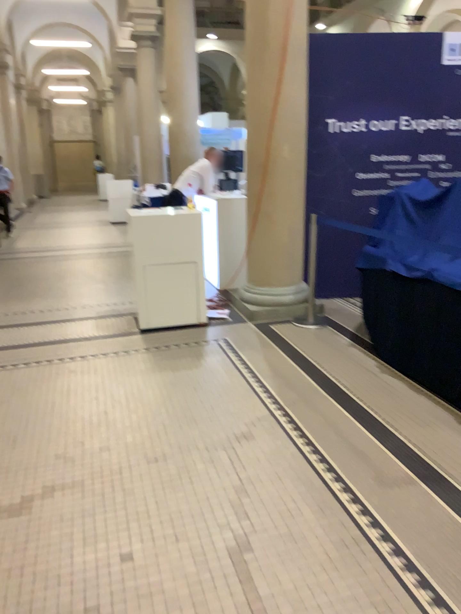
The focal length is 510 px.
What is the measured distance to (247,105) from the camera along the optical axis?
442cm

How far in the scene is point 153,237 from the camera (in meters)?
4.26

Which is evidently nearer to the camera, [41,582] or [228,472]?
[41,582]

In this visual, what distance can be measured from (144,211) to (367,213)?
80.5 inches

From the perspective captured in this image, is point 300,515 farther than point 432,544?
Yes

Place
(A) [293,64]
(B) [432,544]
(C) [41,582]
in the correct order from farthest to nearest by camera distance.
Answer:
(A) [293,64] → (B) [432,544] → (C) [41,582]

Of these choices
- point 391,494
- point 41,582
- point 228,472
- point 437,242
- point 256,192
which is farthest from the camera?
point 256,192

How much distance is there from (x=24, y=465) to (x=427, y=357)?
92.4 inches

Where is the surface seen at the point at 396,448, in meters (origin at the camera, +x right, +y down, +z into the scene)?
(0.84, 0.75, 2.60)

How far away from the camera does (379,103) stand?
15.6ft

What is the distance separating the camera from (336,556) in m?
1.88

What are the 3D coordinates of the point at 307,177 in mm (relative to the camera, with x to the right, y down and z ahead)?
(744, -1175, 4914)

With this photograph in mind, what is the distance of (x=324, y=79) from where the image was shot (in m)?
4.73

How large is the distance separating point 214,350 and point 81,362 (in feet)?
3.23

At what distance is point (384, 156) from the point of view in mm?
4855

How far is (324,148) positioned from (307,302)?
4.88 ft

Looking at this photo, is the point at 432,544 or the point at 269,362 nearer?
the point at 432,544

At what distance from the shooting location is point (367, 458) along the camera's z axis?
2477 millimetres

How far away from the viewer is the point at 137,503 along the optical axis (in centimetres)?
220

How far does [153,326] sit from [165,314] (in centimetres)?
14

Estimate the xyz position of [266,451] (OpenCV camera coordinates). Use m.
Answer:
(0.19, 0.76, 2.58)

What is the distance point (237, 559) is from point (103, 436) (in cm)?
113

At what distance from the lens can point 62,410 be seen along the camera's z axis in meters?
3.03
